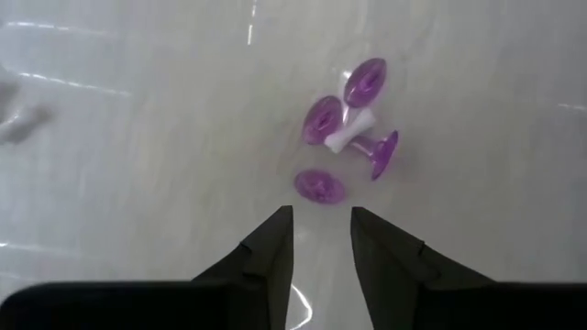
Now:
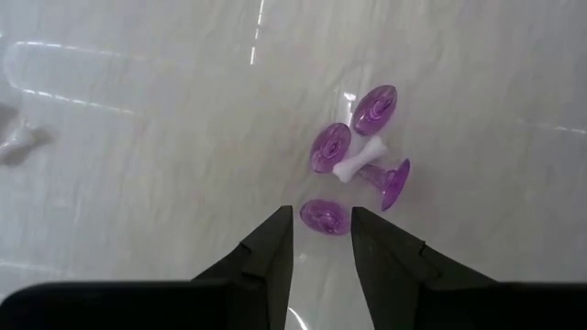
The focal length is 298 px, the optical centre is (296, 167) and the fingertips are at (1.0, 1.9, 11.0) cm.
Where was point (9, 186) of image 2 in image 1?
[11, 163]
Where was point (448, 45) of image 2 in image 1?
[439, 18]
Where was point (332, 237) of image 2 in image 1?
[325, 206]
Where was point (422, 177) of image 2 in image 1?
[410, 147]
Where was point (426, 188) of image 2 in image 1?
[414, 158]
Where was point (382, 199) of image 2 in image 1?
[372, 169]
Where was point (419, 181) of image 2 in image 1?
[408, 152]
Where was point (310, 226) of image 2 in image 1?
[304, 195]
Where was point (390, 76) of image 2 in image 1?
[381, 49]
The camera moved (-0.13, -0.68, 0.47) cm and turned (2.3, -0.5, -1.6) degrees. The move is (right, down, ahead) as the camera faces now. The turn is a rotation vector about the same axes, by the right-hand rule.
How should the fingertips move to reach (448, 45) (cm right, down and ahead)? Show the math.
Match in image 1: (439, 18)
Lens distortion: small, but the shift is too small to rely on once the turn is undone
Estimated depth ≈ 12.9 cm
Right of the camera ≈ 6.7 cm
Down from the camera ≈ -5.4 cm
From the fingertips = (right, down, depth) - fingertips = (6.7, -5.4, 12.9) - (1.0, 1.9, 11.0) = (5.7, -7.3, 1.9) cm
Is that point where the fingertips would close? no
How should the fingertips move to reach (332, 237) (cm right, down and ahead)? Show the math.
Match in image 1: (325, 206)
Lens distortion: small
Without the rotation = (325, 206) rotated by (-2.3, 0.5, 1.6) degrees = (327, 219)
Parallax in y = 219 - 237 = -18 px
Pixels from centre = 219 - 167 = 52 px
Depth = (focal length * move down - pixels from centre * move ahead) / parallax = (298 * (-0.68) - 52 * 0.47) / (-18) = (-202.64 - 24.44) / (-18) = -227.08 / (-18) = 12.6 cm
Right of the camera = (x - centre x) * depth / focal length = (332 - 296) * 12.6 / 298 = 1.5 cm
Down from the camera = (y - centre y) * depth / focal length = (237 - 167) * 12.6 / 298 = 3.0 cm
From the fingertips = (right, down, depth) - fingertips = (1.5, 3.0, 12.6) - (1.0, 1.9, 11.0) = (0.5, 1.1, 1.6) cm
Is that point where the fingertips would close? maybe
